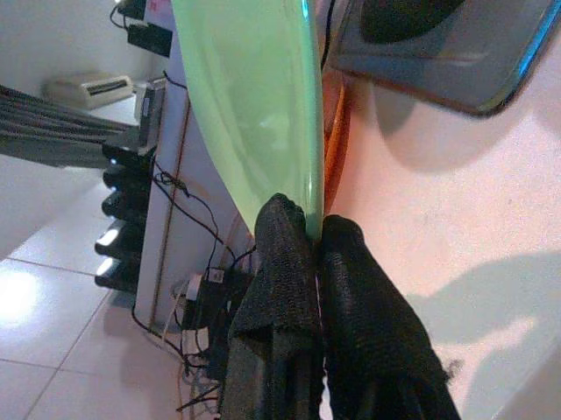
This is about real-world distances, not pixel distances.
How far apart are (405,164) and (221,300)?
0.518 metres

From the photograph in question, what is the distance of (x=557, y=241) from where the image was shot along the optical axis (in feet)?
0.364

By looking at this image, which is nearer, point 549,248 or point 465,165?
point 549,248

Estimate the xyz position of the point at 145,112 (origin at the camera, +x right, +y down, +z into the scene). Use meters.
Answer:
(-0.211, -0.159, 0.546)

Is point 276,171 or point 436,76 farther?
point 436,76

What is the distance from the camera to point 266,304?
63mm

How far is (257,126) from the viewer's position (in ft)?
0.545

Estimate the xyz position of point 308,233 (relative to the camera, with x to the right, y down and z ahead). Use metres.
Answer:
(0.007, 0.005, 0.087)

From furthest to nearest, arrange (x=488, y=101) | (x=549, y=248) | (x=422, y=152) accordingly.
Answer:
1. (x=422, y=152)
2. (x=488, y=101)
3. (x=549, y=248)

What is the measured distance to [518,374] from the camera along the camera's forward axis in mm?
116

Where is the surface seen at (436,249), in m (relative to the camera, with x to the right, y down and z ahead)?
(0.073, 0.017, 0.167)

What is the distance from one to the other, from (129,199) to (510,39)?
0.733 m

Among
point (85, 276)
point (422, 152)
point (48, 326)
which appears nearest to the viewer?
point (422, 152)

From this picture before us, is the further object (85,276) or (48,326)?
(85,276)

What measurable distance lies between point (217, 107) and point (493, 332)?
16.8cm

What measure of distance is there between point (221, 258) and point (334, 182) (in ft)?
1.440

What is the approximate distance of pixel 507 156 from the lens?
0.449ft

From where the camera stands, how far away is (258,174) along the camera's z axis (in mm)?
175

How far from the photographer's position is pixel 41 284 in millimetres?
861

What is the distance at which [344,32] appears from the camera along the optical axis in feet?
1.533

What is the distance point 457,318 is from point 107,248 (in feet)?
2.503

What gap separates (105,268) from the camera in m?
0.830

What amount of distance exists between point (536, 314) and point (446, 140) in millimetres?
95
